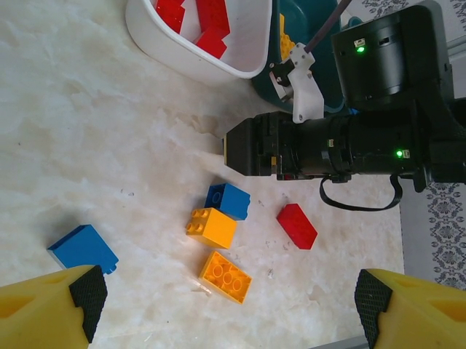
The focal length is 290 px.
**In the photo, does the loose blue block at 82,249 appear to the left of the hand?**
Yes

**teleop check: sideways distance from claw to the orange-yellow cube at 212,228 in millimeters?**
left by 19

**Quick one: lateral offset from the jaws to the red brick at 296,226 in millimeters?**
right by 93

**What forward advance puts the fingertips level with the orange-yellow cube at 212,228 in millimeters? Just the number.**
174

